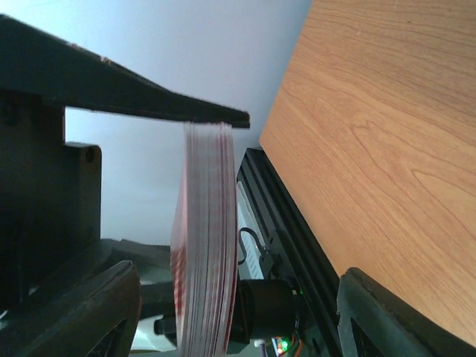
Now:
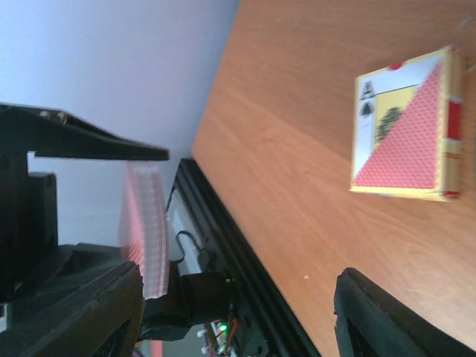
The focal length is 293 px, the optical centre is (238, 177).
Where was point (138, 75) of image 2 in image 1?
[207, 55]
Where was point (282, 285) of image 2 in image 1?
hidden
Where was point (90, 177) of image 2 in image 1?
[154, 162]
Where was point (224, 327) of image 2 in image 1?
[286, 345]
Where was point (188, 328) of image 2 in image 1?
[245, 344]
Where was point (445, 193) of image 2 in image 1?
out of view
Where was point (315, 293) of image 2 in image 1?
hidden
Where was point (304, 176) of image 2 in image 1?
[411, 175]
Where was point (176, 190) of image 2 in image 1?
[240, 182]
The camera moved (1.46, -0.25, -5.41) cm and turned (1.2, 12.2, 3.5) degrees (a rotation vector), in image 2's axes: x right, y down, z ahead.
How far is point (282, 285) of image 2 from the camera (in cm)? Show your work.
Same point in image 1: hidden, so can't triangulate
Depth by eye: about 30.9 cm
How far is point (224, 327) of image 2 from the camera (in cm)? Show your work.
Same point in image 1: (286, 345)
Lens distortion: small
Without the rotation = (286, 345) rotated by (-1.2, -12.2, -3.5) degrees = (234, 349)
Shift in y = 349 - 327 = 22 px
Pixels from centre = 349 - 177 = 172 px
Depth = (focal length * move down - pixels from centre * move ahead) / shift = (293 * (-0.25) - 172 * (-5.41)) / 22 = (-73.25 - (-930.52)) / 22 = 857.27 / 22 = 39.0 cm
